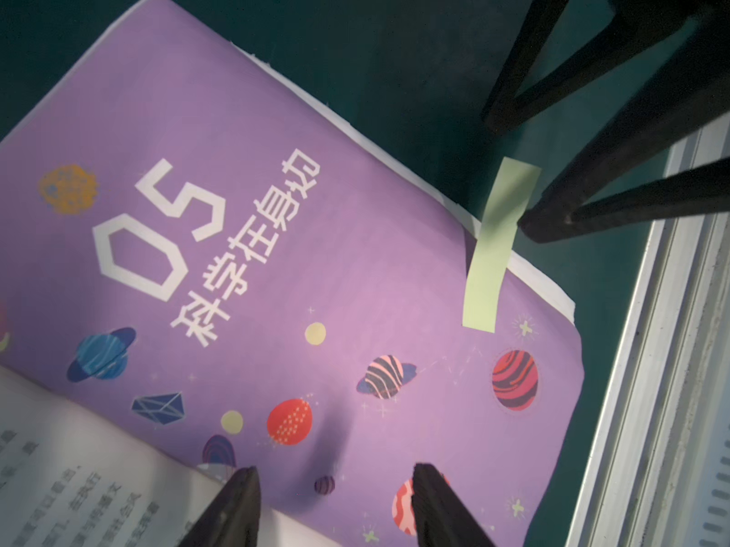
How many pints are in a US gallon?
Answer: Eight pints
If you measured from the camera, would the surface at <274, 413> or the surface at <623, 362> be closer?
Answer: The surface at <274, 413>
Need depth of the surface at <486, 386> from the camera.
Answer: 15.1 cm
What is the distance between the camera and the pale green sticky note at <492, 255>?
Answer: 15.6 cm
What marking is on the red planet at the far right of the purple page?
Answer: Dark wavy stripes
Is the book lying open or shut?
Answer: The book is lying open.
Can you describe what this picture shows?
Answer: Black gripper fingers are near an open book with a purple, planet-decorated page and a pale green paper strip at its edge, on a dark green surface.
